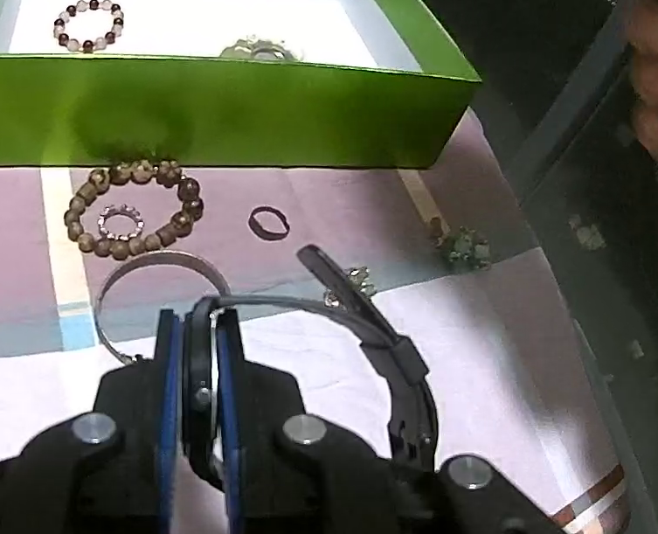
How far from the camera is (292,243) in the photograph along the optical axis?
0.271 meters

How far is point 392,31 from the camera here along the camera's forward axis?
359 mm

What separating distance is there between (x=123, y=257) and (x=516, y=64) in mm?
873

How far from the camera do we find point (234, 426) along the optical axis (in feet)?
0.266

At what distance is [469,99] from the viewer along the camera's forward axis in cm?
29.2

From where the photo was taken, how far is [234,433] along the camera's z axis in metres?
0.080

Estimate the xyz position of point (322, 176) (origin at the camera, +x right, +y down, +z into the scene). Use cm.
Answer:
(-0.3, -5.1, 30.4)

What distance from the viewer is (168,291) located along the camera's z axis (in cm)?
23.1

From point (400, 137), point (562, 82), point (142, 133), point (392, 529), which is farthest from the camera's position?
point (562, 82)

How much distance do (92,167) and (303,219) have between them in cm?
11.4

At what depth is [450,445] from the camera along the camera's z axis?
0.239 meters

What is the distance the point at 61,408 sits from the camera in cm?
18.6

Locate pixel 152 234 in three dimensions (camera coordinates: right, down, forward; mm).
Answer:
(-82, -15, 241)

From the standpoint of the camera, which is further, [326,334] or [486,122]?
[486,122]

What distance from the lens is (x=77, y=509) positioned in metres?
0.060

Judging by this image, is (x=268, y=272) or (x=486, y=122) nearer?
(x=268, y=272)

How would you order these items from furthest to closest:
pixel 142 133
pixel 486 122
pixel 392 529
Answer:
1. pixel 486 122
2. pixel 142 133
3. pixel 392 529

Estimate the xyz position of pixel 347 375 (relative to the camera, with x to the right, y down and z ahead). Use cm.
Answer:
(1.0, 4.9, 24.1)

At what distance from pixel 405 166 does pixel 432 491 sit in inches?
10.68

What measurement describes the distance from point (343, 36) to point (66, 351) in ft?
1.046

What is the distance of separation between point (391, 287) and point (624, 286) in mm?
660

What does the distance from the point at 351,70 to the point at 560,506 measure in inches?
9.61

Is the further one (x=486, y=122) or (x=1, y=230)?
(x=486, y=122)
